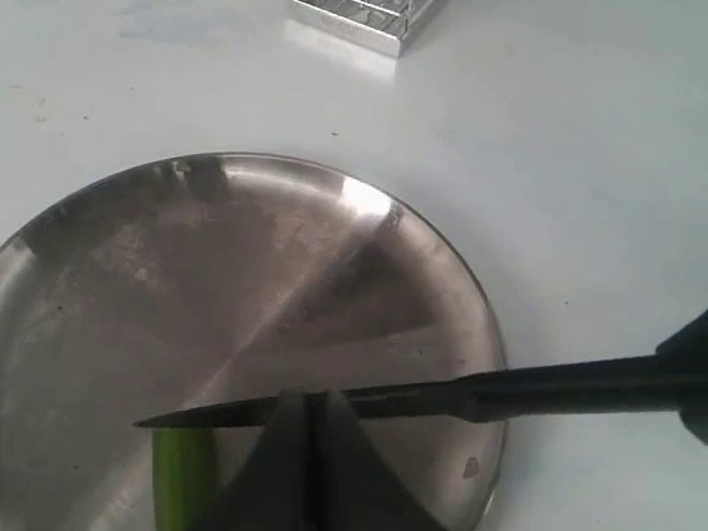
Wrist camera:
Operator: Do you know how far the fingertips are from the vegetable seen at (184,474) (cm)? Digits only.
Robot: 14.4
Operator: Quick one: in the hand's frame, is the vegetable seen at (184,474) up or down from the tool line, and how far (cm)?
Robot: down by 8.9
